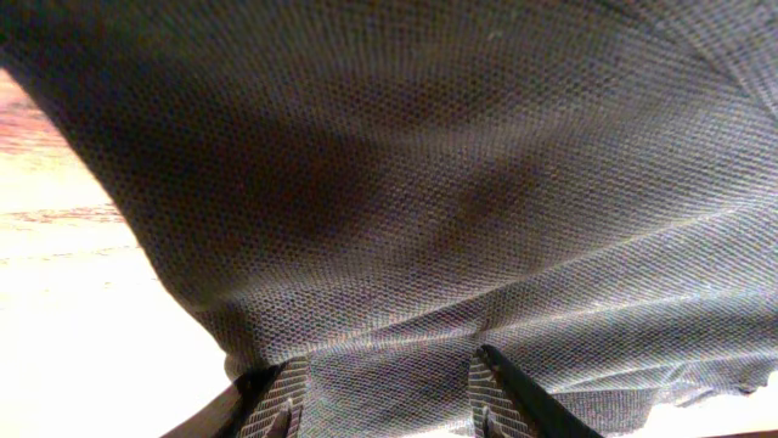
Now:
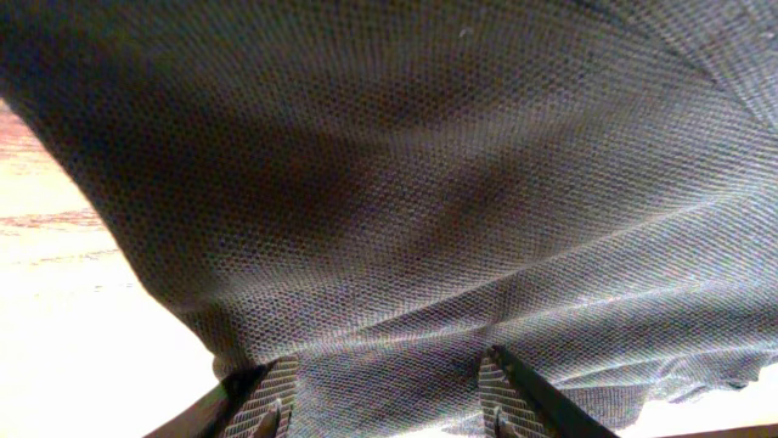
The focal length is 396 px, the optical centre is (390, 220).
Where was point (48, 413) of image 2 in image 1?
[53, 408]
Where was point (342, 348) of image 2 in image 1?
[351, 348]
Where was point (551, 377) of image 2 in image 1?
[561, 381]
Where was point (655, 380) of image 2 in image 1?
[664, 384]
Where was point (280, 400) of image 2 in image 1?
[291, 400]
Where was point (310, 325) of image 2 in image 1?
[325, 326]
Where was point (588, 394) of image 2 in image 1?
[597, 398]
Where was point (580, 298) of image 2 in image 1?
[593, 303]
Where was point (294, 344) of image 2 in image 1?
[309, 345]
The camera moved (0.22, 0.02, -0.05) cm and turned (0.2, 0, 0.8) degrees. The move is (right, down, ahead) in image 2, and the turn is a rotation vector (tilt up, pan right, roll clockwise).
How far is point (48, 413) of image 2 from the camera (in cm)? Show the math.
Same point in image 1: (53, 408)
Lens distortion: small
Corrected for the turn = (53, 408) rotated by (-0.2, 0, -0.8) degrees = (55, 414)
Shift in x = 55 - 48 = 7 px, too small to triangulate
Depth: about 10.3 cm
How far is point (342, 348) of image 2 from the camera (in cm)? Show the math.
Same point in image 1: (351, 348)
Lens distortion: small
Corrected for the turn = (351, 348) rotated by (-0.2, 0, -0.8) degrees = (353, 350)
Shift in x = 353 - 342 = 11 px
Pixels from centre = 353 - 390 = -37 px
Depth = (focal length * move right - pixels from centre * move ahead) / shift = (396 * 0.22 - (-37) * (-0.05)) / 11 = (87.12 - 1.85) / 11 = 85.27 / 11 = 7.8 cm
